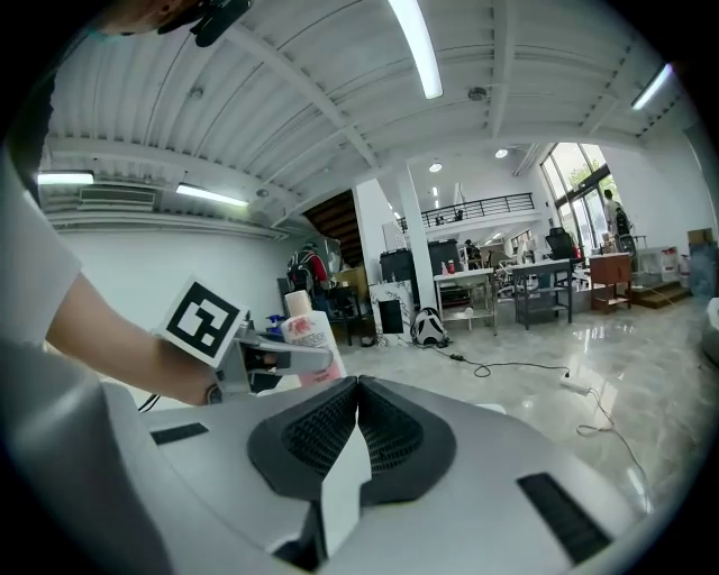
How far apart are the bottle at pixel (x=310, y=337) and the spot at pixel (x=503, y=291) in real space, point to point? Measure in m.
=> About 3.35 m.
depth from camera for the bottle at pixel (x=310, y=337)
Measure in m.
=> 0.21 m, roughly.
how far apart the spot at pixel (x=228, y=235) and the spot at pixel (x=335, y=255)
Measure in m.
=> It's about 2.44 m.
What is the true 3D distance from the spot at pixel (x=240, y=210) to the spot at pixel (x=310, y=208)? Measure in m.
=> The distance is about 1.46 m.
